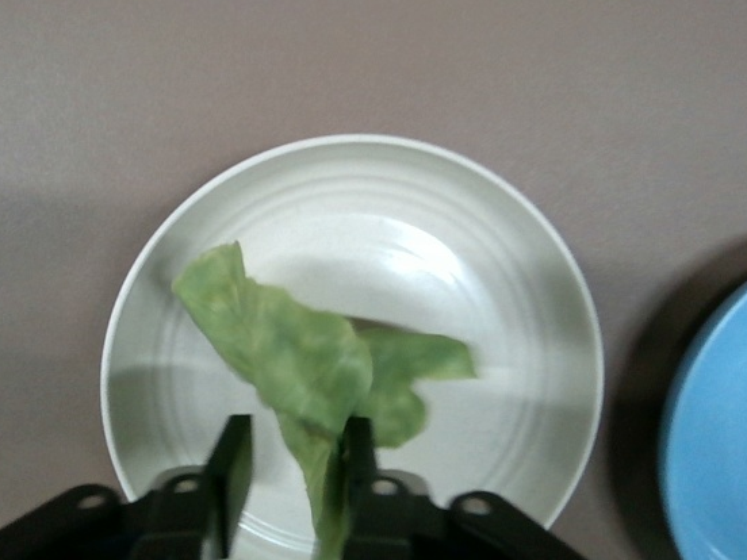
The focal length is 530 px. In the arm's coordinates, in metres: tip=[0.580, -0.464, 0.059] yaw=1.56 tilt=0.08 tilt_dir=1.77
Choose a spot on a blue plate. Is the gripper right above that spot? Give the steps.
Blue plate: pixel (711, 430)
Where the gripper would land: (298, 462)
Gap right in the image ≈ 0.176 m
Gap up in the image ≈ -0.016 m (measured in the arm's xy plane; from this camera angle, the point appears above the landing spot)
Image right, in the arm's axes = (cos(yaw), sin(yaw)) = (cos(1.56), sin(1.56)) = (0.011, 1.000)
Image up, in the arm's axes = (-sin(yaw), cos(yaw)) = (-1.000, 0.011)
Move = gap right × image right + gap up × image up = 0.176 × (0.011, 1.000) + (-0.016) × (-1.000, 0.011) = (0.018, 0.176) m
New position = tip + move = (0.580, -0.464) + (0.018, 0.176) = (0.598, -0.288) m
Length of the move = √(0.018² + 0.176²) = 0.177 m
Lined up (within 0.02 m)? 0.177 ≥ 0.02, so no
